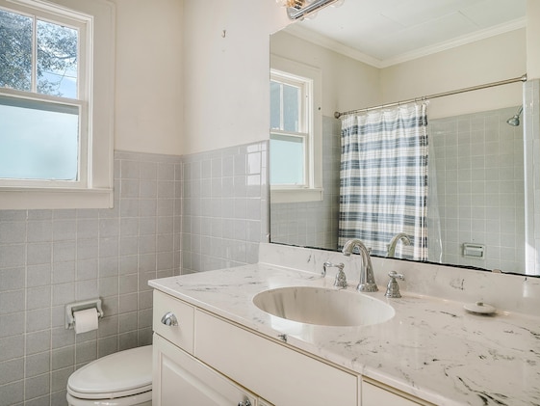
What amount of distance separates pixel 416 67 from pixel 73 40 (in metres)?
1.80

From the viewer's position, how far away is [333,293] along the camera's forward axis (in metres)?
1.14

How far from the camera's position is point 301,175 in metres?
1.47

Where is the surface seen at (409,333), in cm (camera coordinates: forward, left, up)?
(75, -32, -30)

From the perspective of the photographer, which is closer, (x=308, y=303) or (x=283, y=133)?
(x=308, y=303)

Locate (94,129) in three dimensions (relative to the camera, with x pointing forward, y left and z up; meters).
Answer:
(1.86, 0.98, 0.41)

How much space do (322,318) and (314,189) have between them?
0.54 meters

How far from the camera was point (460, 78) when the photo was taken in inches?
40.2

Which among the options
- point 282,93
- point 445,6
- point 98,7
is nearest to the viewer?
point 445,6

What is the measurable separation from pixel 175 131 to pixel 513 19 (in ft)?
5.99

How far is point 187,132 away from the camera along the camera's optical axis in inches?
85.9

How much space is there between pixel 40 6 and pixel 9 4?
0.13 m

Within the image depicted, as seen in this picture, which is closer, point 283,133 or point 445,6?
point 445,6

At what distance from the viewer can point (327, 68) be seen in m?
1.38

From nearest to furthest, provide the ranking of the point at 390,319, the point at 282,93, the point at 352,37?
1. the point at 390,319
2. the point at 352,37
3. the point at 282,93

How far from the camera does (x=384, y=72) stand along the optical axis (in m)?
1.20

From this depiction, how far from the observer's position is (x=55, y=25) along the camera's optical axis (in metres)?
1.81

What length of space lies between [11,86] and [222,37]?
1107 mm

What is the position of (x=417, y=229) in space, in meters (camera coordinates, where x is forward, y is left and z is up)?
(1.11, -0.50, -0.09)

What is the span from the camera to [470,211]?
99 centimetres

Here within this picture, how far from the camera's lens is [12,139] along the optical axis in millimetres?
1685

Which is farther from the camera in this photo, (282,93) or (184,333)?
(282,93)

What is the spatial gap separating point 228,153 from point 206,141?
25 centimetres
